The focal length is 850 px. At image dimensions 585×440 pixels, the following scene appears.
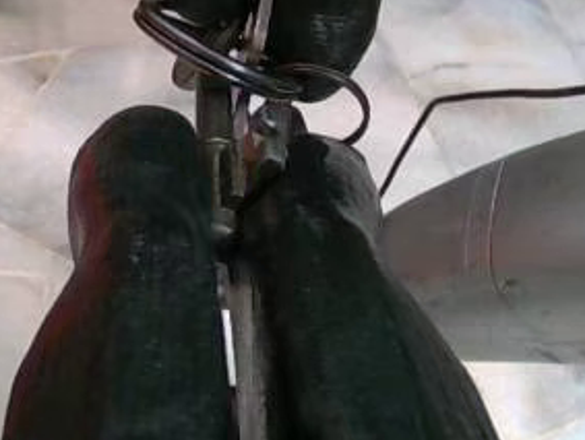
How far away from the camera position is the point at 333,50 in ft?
0.349

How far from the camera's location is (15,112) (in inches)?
35.58

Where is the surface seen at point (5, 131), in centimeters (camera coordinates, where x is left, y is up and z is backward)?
(31.6, 9.7, -89.1)

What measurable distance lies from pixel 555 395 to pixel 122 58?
0.610m

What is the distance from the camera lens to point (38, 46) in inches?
37.13

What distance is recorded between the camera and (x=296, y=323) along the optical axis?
0.068 metres

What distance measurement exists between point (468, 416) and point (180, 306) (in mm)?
24

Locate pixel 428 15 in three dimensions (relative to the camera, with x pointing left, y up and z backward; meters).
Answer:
(-0.182, 0.273, -1.139)

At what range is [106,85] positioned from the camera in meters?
0.950

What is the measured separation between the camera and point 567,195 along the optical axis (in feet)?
1.141

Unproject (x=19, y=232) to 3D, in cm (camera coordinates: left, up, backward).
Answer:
(28.5, -1.5, -85.5)

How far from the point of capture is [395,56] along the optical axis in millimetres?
1094

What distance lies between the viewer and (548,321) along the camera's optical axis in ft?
1.217

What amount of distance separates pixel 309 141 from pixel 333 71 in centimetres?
1.3

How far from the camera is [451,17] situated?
1150mm
